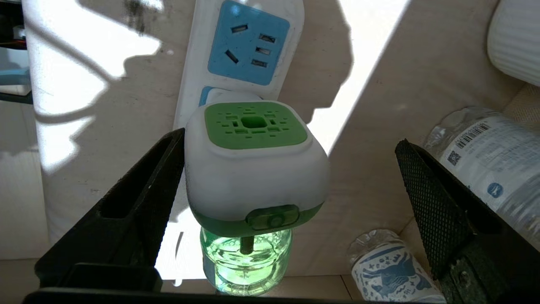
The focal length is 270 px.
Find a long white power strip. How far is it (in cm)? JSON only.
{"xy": [198, 76], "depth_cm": 16.1}
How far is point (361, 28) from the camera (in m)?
0.175
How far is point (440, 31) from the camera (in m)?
0.191
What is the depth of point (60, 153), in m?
0.178
